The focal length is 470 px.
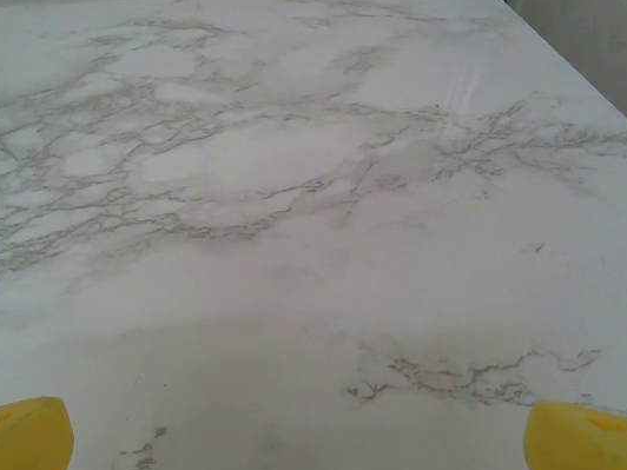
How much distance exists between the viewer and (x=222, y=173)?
23.3 centimetres

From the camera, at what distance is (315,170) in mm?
238

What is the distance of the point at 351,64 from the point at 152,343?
0.728ft

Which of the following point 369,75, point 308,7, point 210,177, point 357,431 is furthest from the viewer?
point 308,7

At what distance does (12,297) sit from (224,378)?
9.5cm

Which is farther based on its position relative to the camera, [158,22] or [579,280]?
[158,22]

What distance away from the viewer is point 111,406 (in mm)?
154

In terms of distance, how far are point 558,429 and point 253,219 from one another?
0.154m

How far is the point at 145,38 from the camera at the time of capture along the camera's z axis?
0.322m

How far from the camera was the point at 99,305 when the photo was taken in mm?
180

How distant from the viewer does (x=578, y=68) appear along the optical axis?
1.141 feet

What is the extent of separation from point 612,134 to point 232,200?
0.707 ft

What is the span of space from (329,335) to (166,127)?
154 mm

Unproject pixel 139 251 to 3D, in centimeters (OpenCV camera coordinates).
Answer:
(-7.6, 0.7, 19.9)

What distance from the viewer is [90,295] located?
7.22 inches

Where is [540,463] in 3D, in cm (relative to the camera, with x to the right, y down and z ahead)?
(4.4, 4.4, 8.9)

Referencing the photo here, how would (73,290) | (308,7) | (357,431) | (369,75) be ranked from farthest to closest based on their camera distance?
1. (308,7)
2. (369,75)
3. (73,290)
4. (357,431)

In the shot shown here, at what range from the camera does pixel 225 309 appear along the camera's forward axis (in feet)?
0.596

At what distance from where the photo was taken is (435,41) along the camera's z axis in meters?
0.332

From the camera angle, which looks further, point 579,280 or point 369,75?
point 369,75

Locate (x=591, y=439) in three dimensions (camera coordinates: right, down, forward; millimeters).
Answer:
(44, 33, 75)

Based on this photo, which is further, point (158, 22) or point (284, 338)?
point (158, 22)

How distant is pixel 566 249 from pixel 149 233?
0.611 ft
